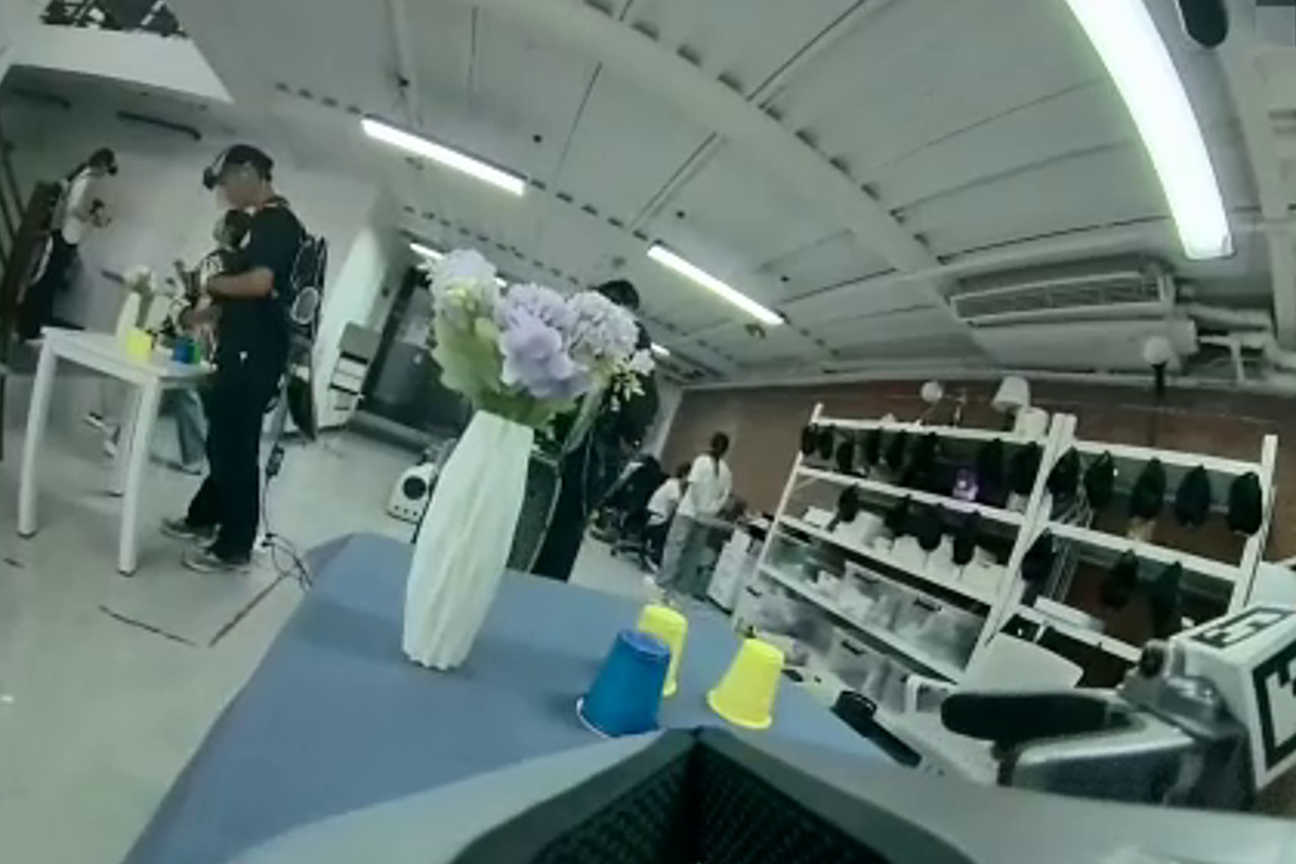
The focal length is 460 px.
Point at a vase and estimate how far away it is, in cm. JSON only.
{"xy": [461, 556], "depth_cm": 33.2}
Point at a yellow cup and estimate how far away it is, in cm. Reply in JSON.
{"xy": [742, 698], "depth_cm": 46.5}
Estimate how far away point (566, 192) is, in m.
3.405
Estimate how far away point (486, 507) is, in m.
0.335
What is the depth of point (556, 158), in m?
2.932
